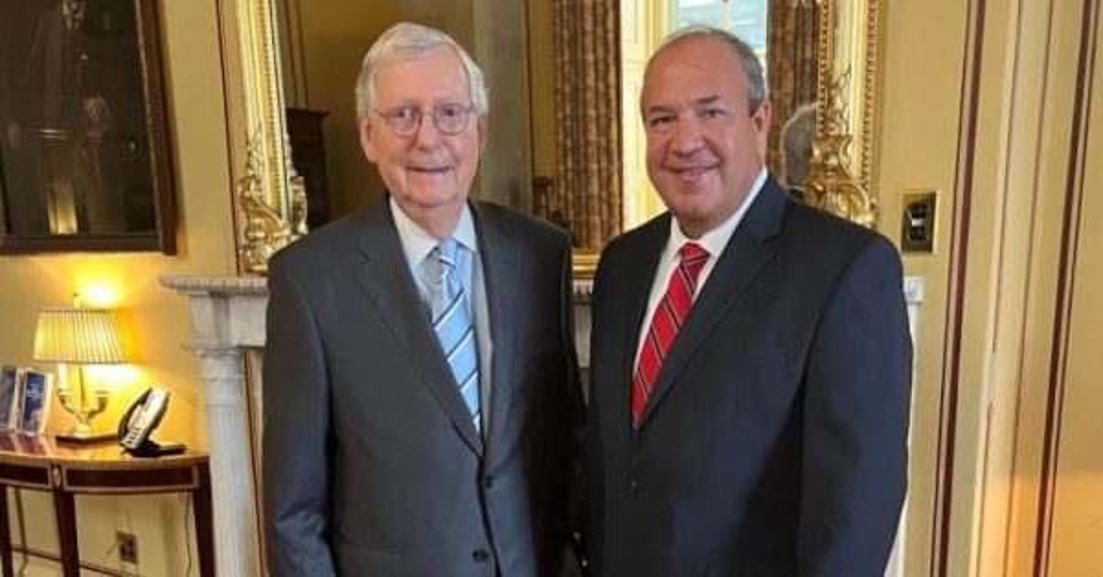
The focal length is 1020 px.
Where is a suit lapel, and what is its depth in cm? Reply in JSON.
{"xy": [409, 315], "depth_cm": 149.0}
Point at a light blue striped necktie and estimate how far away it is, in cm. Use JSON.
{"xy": [456, 326], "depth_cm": 152.7}
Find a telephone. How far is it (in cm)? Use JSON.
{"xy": [146, 425], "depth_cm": 267.8}
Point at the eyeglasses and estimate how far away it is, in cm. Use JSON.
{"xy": [438, 113], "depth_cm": 146.7}
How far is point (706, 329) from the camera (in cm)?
137.4
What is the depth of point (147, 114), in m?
2.63
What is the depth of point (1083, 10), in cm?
194.5
